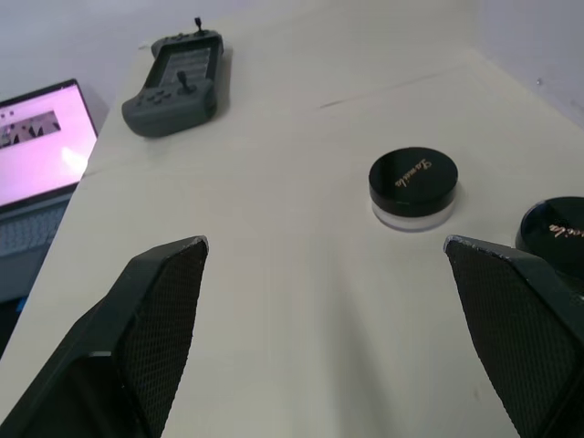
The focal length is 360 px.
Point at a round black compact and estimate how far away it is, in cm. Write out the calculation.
Location: (412, 180)
Opposite edges: (370, 188), (454, 188)
Size in the image = 454 - 370 = 84 px
Real size ≈ 4.9 cm
Depth = focal length * real size / size in the image = 360 * 4.9 / 84 = 21.0 cm
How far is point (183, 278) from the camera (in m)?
0.08
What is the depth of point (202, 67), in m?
0.45
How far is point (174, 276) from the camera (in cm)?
7.6
